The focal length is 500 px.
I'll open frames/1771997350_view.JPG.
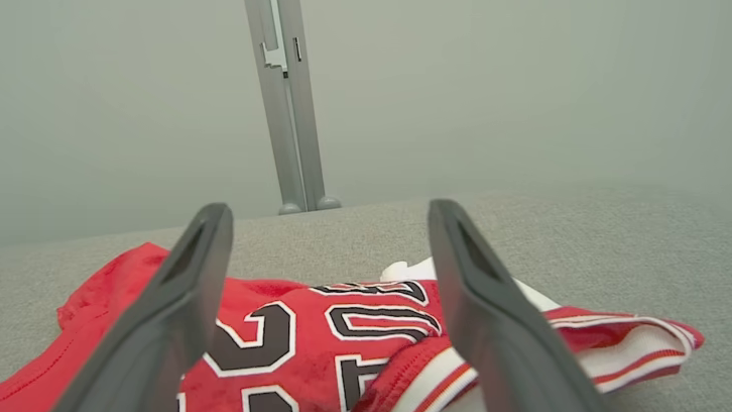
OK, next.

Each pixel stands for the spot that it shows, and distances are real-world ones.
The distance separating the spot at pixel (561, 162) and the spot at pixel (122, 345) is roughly 0.848 meters.
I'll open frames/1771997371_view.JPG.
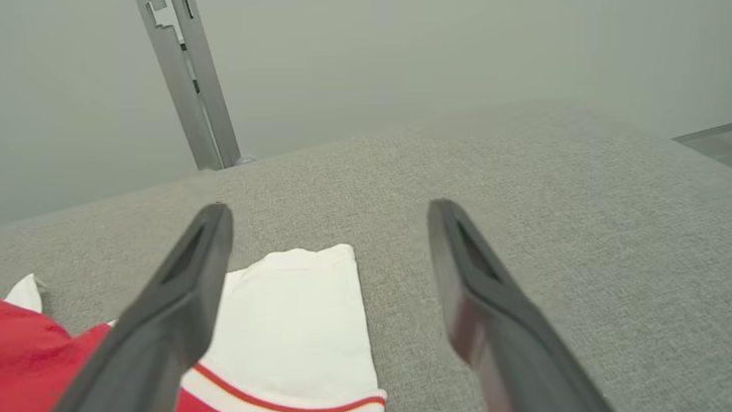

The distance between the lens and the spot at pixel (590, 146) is 0.424 meters.
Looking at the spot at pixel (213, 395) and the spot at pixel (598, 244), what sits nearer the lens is the spot at pixel (213, 395).
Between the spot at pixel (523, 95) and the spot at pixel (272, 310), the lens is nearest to the spot at pixel (272, 310).
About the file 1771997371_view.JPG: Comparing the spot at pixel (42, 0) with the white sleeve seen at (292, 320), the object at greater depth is the spot at pixel (42, 0).
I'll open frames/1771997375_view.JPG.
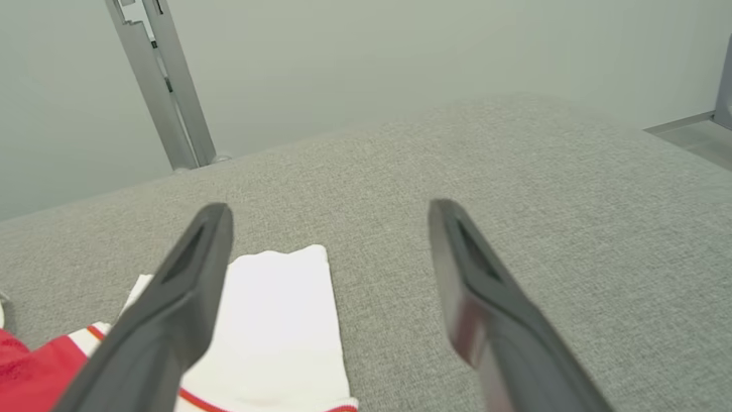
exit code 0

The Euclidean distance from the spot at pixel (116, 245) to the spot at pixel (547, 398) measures 0.352 meters.
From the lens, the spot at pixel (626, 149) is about 0.403 meters away.
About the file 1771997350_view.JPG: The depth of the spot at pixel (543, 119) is 0.802 meters.
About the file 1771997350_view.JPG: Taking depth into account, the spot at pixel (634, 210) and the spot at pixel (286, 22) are 0.501 meters apart.
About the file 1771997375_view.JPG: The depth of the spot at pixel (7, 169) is 0.675 meters.
